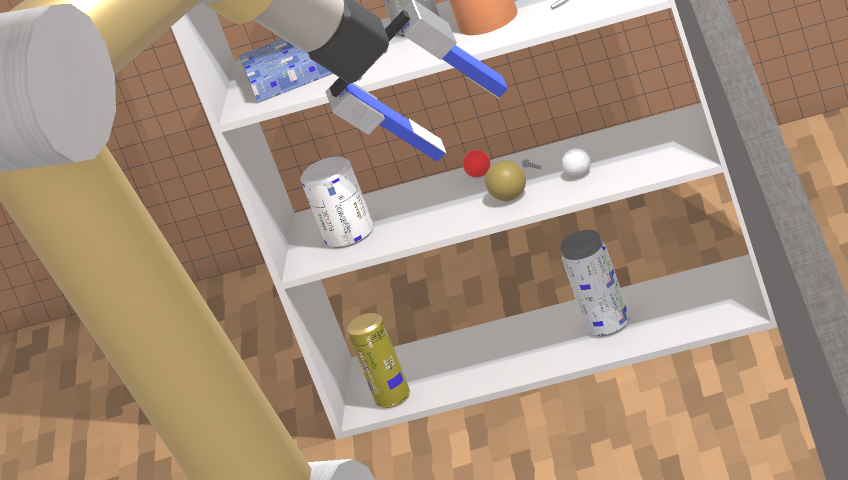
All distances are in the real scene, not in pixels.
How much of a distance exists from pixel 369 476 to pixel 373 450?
1949 mm

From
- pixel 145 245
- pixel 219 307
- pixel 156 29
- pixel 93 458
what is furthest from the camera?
pixel 219 307

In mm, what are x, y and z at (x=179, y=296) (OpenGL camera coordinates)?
(-173, -40, -2157)

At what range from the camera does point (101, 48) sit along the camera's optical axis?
81.25 inches

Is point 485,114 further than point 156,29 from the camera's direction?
Yes

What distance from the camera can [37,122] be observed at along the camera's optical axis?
198.6cm

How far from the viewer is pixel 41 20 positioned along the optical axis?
200.1 centimetres

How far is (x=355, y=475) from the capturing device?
2.328 m

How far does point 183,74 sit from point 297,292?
1.975ft

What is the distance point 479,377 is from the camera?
435.4 centimetres

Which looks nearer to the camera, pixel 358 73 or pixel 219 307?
pixel 358 73

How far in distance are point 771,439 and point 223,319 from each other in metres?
1.127

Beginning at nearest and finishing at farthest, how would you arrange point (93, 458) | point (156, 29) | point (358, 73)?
point (156, 29), point (358, 73), point (93, 458)

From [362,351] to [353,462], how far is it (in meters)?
1.990

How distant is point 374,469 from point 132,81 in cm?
87.1

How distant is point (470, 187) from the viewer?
4304mm

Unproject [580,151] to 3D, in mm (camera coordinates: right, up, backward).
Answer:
(216, 122, -4206)

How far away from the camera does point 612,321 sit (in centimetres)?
432.3

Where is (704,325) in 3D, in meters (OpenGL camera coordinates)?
(0.394, -0.120, -4.277)

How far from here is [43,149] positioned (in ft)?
6.571

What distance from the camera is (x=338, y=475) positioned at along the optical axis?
2.303 meters

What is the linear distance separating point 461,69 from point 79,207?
659mm
